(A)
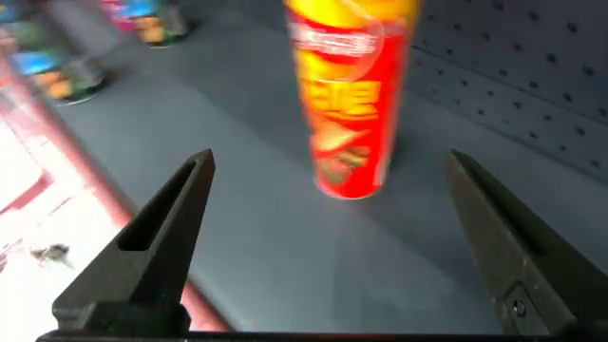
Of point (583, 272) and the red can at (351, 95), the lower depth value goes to point (583, 272).
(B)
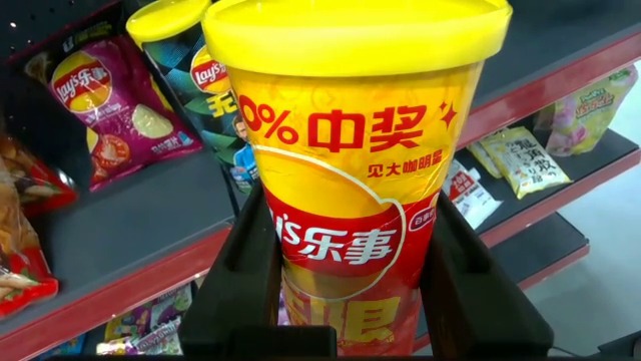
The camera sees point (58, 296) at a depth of 374 millimeters.
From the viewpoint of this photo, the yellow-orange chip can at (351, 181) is 68 millimeters away.
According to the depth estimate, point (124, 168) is 468 millimeters from the camera.
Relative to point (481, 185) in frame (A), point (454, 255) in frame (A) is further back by 147 millimeters.
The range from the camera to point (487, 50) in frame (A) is 267 millimeters.
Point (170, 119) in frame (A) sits 361 millimeters from the camera.
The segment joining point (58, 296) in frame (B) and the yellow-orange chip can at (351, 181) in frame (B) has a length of 448 millimeters.
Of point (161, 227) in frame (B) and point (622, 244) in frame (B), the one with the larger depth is point (622, 244) in frame (B).
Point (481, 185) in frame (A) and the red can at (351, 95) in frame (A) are 92 millimeters apart.
